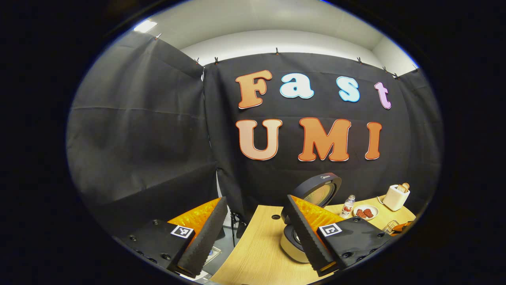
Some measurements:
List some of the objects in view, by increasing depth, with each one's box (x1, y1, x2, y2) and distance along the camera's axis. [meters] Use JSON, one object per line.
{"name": "clear bottle", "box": [340, 195, 355, 219], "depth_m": 0.457}
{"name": "blue white letter", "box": [336, 76, 360, 102], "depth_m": 0.628}
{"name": "orange letter", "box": [298, 118, 351, 161], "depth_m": 0.733}
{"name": "blue white letter", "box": [280, 73, 314, 99], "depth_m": 0.739}
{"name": "orange letter", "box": [235, 70, 272, 109], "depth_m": 0.835}
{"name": "orange letter", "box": [236, 119, 282, 160], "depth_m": 0.878}

